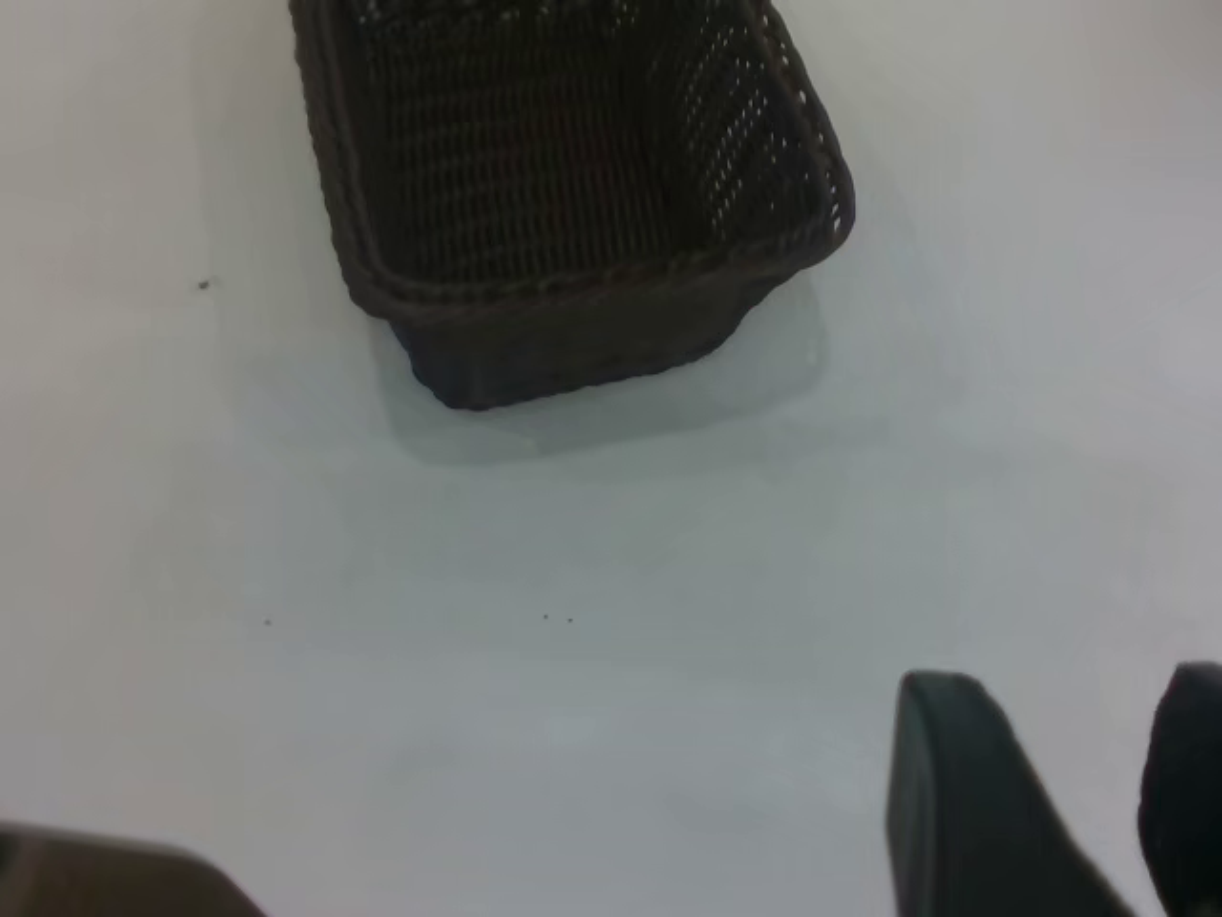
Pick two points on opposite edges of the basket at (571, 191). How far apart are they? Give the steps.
Physical span ≈ 20.1 cm
Edge pixels: (328, 217), (828, 117)
Apparent span = √((828 − 328)² + (217 − 117)²) = 510 px
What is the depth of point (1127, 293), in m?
0.56
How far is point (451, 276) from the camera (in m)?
0.54
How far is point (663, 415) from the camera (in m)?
0.52
